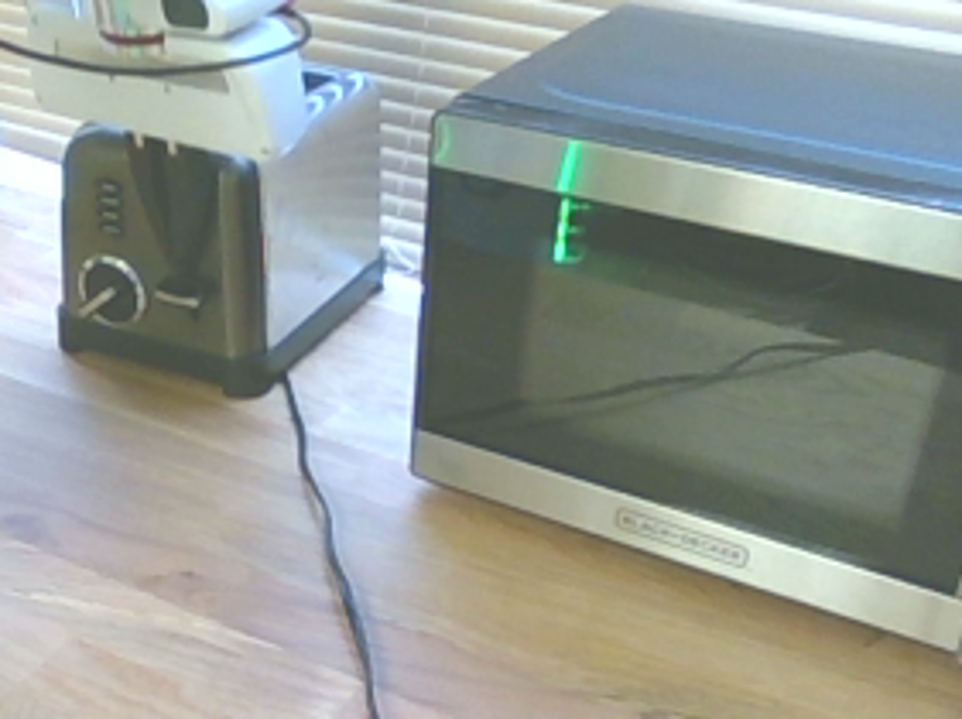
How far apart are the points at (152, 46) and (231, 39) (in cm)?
6.1
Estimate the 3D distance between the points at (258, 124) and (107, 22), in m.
0.103
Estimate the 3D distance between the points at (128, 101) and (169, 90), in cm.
3.8
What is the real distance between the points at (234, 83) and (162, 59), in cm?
5.4
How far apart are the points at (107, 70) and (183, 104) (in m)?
0.060
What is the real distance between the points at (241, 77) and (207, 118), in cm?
4.5
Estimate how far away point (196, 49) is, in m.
0.766
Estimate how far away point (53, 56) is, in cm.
85.7
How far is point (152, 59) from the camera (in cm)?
80.9
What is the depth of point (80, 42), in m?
0.839
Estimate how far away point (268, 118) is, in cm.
76.8
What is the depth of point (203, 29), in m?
0.748
